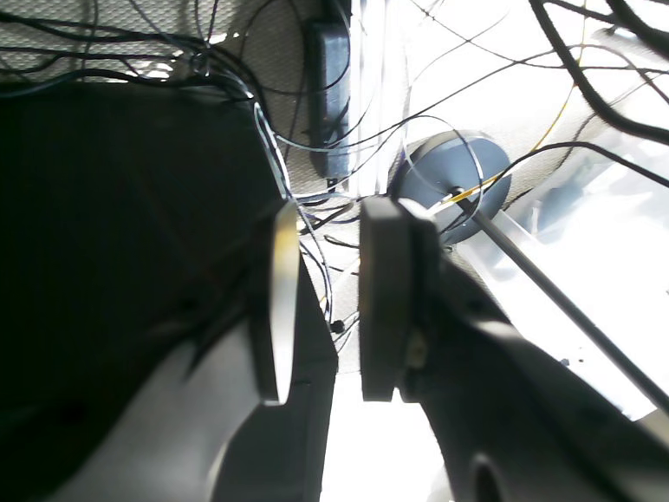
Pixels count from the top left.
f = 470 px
**how far is pixel (104, 407) from pixel (199, 28) in real life
A. 1190 millimeters
B. 2387 millimeters
C. 4790 millimeters
D. 593 millimeters**
D.

**Need to know if pixel (322, 105) is further from the camera than pixel (49, 379).
A. No
B. Yes**
B.

**Pixel (75, 208) — depth?
A. 343 millimeters
B. 82 millimeters
C. 168 millimeters**
A.

**Can you estimate how far pixel (274, 67) is from pixel (322, 105)?
A. 78 millimeters
B. 47 millimeters
C. 127 millimeters
D. 29 millimeters**
A.

**the depth at pixel (199, 28)?
A. 1887 millimeters
B. 1033 millimeters
C. 565 millimeters**
C.

**Compared with pixel (274, 67), is pixel (385, 342) closer to the camera?
A. Yes
B. No**
A.

**What depth would a depth sensor at the camera report for pixel (104, 407)?
A. 61 millimeters
B. 32 millimeters**
A.

**Find the real distance, not the image one, between pixel (75, 208) and pixel (49, 379).
A. 920 millimeters
B. 506 millimeters
C. 153 millimeters
D. 278 millimeters**
C.

